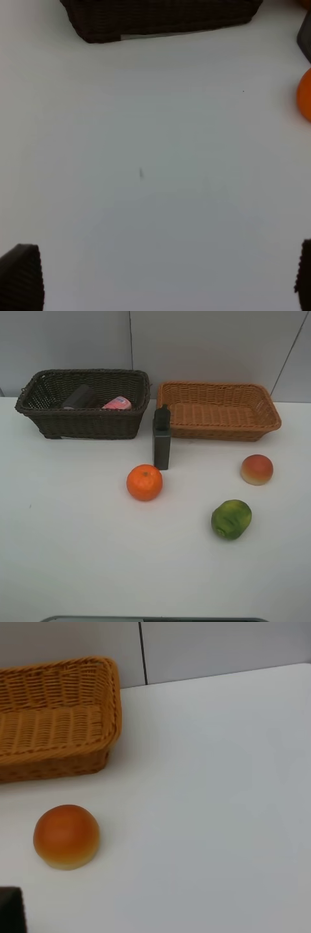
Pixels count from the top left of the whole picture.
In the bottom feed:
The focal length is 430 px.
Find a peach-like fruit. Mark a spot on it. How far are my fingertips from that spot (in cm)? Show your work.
Where the fingertips would meet: at (176, 905), depth ≈ 12.0 cm
Peach-like fruit: at (66, 836), depth ≈ 42.2 cm
Forward = object depth − fingertip depth = 42.2 − 12.0 = 30.2 cm
Right of the fingertips ≈ -9.6 cm
Down from the fingertips ≈ 1.0 cm
Distance = √(forward² + right² + down²) = √(30.2² + (-9.6)² + 1.0²) = 31.7 cm
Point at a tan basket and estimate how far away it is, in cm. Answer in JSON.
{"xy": [16, 735], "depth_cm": 59.1}
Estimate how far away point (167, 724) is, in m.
0.597
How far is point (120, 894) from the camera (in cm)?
42.4
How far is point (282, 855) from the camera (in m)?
0.437
